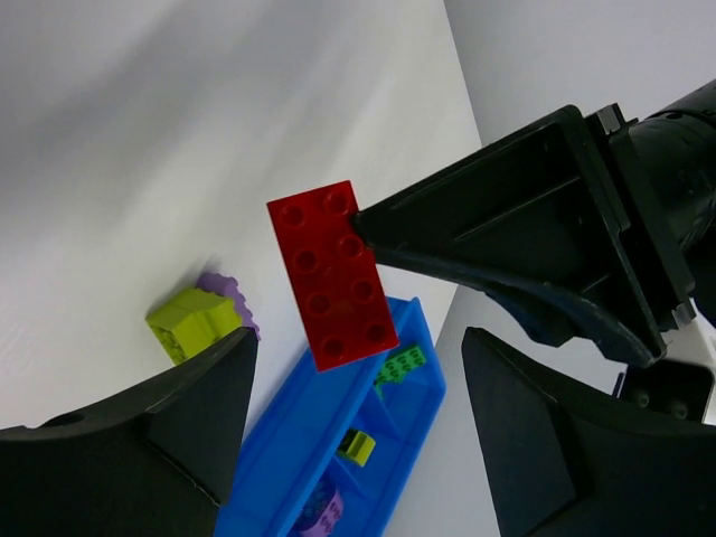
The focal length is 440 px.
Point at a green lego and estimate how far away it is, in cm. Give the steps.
Position in the image: (197, 318)
Edges: (160, 341), (228, 297)
Span in pixels = √((228 - 160)² + (341 - 297)²) = 81 px
Actual span ≈ 5.9 cm
Depth = focal length × actual span / span in pixels = 440 × 5.9 / 81 = 32.0 cm
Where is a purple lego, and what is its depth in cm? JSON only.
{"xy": [225, 285], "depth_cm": 31.7}
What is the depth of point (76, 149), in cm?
24.7
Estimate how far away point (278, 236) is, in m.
0.153
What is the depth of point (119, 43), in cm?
25.6
